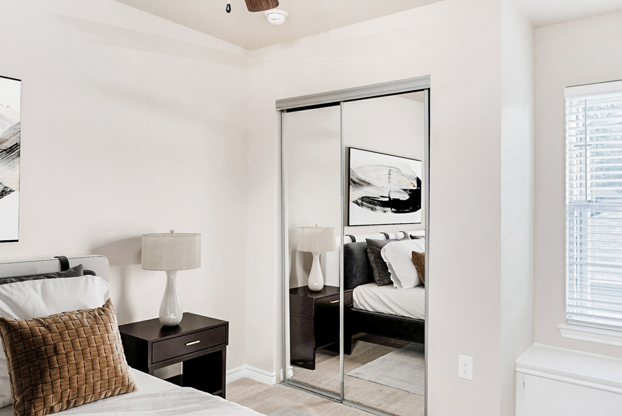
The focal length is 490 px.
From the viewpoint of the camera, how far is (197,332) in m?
2.96

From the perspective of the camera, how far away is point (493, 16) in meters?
2.71

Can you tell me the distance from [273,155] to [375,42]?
1.13 m

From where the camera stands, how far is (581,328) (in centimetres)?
311

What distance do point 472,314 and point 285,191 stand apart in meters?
1.64

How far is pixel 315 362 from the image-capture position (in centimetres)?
354

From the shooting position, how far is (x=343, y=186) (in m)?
3.35

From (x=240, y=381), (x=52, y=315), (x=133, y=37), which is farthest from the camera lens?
(x=240, y=381)

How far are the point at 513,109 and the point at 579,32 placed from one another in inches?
31.6

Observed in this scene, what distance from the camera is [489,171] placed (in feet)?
8.91

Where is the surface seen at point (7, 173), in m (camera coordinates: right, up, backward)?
(-1.56, 0.18, -2.59)

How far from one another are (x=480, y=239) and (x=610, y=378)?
103 cm

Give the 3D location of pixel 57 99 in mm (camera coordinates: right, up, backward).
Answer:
(-1413, 602, -2809)

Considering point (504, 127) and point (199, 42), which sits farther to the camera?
point (199, 42)

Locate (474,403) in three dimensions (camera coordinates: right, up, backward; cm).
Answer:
(94, -113, -276)

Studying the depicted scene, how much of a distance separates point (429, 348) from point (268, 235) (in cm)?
149

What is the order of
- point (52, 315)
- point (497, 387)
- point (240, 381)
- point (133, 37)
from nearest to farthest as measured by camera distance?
point (52, 315) → point (497, 387) → point (133, 37) → point (240, 381)

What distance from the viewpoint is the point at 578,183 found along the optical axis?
316cm

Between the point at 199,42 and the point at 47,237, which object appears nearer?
the point at 47,237

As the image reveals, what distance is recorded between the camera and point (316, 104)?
3.54 meters

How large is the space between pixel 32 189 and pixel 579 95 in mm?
3341

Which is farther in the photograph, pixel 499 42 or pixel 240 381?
pixel 240 381

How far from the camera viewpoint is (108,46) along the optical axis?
120 inches
